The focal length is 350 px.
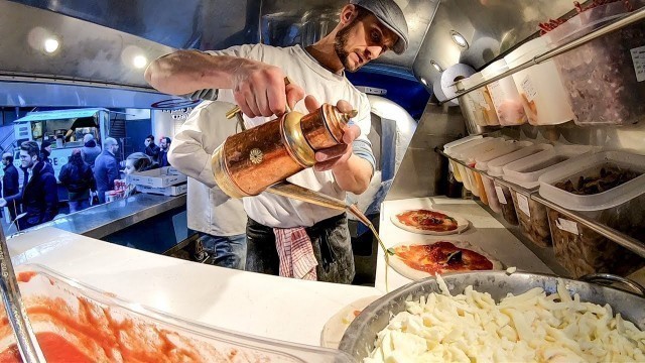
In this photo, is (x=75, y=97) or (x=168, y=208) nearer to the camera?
(x=75, y=97)

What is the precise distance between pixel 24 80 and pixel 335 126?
1848 millimetres

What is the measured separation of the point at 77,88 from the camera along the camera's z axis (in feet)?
6.77

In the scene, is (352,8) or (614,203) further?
(352,8)

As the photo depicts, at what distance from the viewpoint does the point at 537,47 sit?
909 mm

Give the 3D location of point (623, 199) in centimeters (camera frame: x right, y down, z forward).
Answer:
(64, 4, 73)

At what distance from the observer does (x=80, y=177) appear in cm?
327

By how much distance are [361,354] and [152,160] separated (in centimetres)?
313

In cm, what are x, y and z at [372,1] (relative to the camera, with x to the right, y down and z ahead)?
(23, -82, 157)

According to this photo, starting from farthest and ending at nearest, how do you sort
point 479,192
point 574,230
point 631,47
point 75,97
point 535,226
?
point 75,97, point 479,192, point 535,226, point 574,230, point 631,47

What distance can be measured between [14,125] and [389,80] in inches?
104

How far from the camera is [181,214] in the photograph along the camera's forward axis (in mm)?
3328

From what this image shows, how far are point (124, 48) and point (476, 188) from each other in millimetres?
1895

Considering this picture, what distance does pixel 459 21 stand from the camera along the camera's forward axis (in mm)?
1708

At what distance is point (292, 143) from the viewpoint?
781 millimetres

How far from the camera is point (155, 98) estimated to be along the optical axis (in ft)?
8.26

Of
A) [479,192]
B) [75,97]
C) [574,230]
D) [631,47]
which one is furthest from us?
[75,97]

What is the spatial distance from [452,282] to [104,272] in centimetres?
108

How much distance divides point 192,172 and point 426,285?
1.99 m

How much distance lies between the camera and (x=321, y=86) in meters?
1.75

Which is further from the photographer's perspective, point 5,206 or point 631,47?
point 5,206

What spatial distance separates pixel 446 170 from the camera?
2348 mm

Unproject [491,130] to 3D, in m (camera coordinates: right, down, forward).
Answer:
(0.94, -0.28, 1.93)
